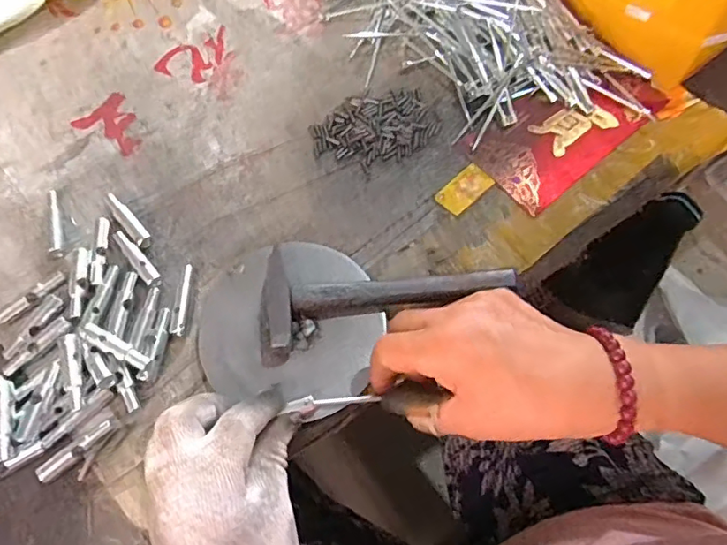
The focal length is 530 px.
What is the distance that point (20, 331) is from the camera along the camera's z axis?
1.205ft

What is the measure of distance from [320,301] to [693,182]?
3.416 ft

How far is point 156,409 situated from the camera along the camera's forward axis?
0.350 metres

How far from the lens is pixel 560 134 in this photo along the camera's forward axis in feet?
1.435

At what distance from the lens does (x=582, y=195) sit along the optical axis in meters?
0.421

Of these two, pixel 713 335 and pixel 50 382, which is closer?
pixel 50 382

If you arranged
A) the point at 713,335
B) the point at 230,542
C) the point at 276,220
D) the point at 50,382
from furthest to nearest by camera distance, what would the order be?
the point at 713,335
the point at 276,220
the point at 50,382
the point at 230,542

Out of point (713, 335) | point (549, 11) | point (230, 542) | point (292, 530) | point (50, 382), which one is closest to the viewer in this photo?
point (230, 542)

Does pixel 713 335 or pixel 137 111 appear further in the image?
pixel 713 335

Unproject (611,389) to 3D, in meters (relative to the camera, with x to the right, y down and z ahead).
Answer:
(0.129, 0.061, 0.273)

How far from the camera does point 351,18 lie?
19.27 inches

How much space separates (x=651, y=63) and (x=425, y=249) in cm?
25.2

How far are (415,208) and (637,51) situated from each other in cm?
23.2

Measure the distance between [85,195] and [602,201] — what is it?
0.398m

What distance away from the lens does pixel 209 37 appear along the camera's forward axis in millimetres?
475

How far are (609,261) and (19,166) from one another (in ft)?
2.283

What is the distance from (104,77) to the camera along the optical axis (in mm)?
450

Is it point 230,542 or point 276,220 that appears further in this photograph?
point 276,220

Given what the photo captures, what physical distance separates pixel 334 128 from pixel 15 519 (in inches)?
13.92

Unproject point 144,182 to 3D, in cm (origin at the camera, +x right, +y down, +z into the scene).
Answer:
(-17.1, -6.9, 41.9)

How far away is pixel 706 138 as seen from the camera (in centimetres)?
43.9

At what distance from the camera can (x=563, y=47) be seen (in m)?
0.456

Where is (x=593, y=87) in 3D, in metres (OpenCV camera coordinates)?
(0.190, -0.152, 0.449)
